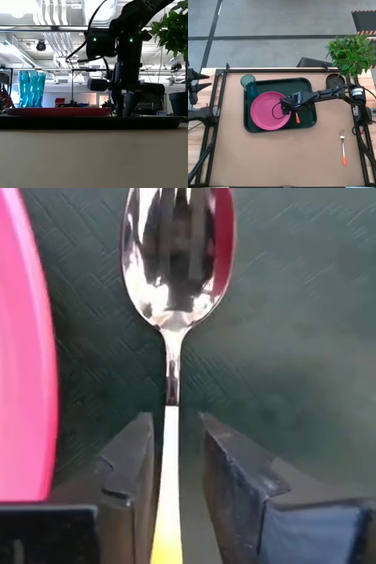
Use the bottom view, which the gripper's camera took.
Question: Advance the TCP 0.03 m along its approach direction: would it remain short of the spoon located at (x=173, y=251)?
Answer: no

